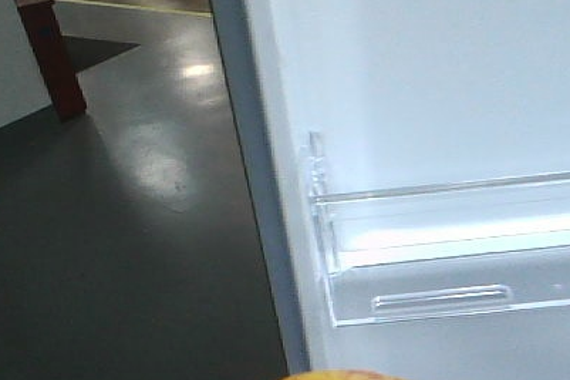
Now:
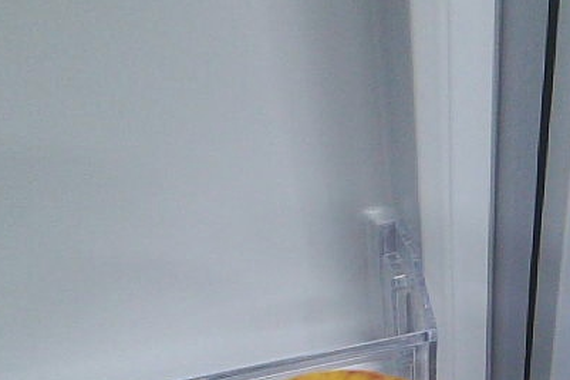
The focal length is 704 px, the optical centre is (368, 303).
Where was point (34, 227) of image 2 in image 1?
[491, 72]
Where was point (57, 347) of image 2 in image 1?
[468, 177]
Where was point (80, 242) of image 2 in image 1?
[516, 89]
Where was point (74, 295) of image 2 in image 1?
[495, 134]
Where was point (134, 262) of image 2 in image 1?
[547, 110]
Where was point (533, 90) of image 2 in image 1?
out of view
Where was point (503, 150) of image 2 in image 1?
out of view
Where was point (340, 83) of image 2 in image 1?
out of view
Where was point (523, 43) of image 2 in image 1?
out of view
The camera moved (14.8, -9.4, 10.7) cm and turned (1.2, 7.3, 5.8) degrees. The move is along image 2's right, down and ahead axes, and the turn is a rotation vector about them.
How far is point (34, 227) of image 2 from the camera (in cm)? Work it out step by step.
Same point in image 1: (491, 72)
Lens distortion: small
Corrected for the turn = (491, 72) rotated by (-1.2, -7.3, -5.8) degrees = (377, 84)
Parallax in x = 377 - 34 = 343 px
Pixels from centre = 377 - 368 = 9 px
Depth = (focal length * move right - pixels from centre * move ahead) / parallax = (704 * 14.8 - 9 * 10.7) / 343 = (10419.2 - 96.3) / 343 = 10322.9 / 343 = 30.1 cm
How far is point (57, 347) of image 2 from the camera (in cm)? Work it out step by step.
Same point in image 1: (468, 177)
Lens distortion: small
Corrected for the turn = (468, 177) rotated by (-1.2, -7.3, -5.8) degrees = (365, 188)
Parallax in x = 365 - 57 = 308 px
Pixels from centre = 365 - 368 = -3 px
Depth = (focal length * move right - pixels from centre * move ahead) / parallax = (704 * 14.8 - (-3) * 10.7) / 308 = (10419.2 - (-32.1)) / 308 = 10451.3 / 308 = 33.9 cm
